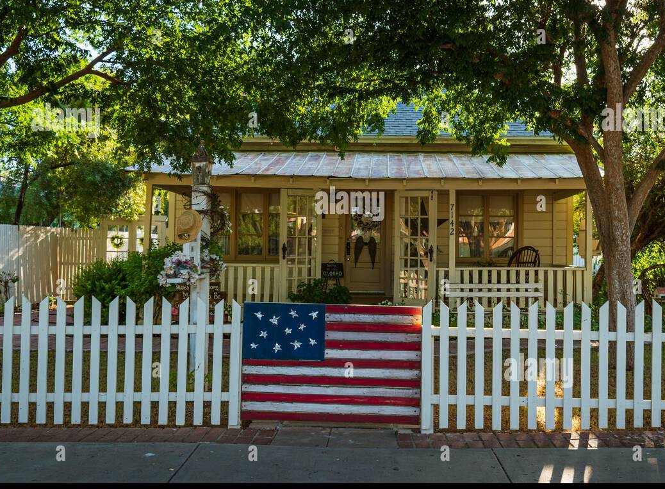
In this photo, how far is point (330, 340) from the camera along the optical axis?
5.46m

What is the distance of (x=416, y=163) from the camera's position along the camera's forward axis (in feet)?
42.6

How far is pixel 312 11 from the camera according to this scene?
7.40 metres

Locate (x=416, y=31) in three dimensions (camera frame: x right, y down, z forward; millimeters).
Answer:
(977, -2482, 7081)

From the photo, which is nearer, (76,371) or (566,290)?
(76,371)

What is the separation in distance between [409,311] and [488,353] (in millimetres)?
3721

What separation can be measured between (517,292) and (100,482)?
29.7 feet

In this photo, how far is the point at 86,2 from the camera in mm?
7499

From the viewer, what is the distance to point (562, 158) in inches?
527

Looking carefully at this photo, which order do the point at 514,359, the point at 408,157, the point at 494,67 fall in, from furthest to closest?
the point at 408,157 > the point at 494,67 > the point at 514,359

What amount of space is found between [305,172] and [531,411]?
7.55m

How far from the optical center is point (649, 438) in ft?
16.6

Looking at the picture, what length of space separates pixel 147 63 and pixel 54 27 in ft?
3.64

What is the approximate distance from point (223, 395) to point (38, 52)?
5.07 metres

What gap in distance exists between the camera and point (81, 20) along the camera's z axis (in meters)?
7.33

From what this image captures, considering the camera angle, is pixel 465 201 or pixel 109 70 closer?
pixel 109 70

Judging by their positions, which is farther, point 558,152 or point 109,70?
point 558,152

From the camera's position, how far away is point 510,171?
11960 millimetres

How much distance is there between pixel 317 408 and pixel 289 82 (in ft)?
14.4

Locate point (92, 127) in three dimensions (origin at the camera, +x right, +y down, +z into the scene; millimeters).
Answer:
(-6037, -2956, 15559)

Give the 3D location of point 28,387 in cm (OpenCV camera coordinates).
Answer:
(-264, 124, 543)

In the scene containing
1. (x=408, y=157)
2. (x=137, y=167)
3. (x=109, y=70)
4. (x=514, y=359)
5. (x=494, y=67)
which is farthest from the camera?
(x=408, y=157)

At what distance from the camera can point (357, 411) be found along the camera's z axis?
5350mm
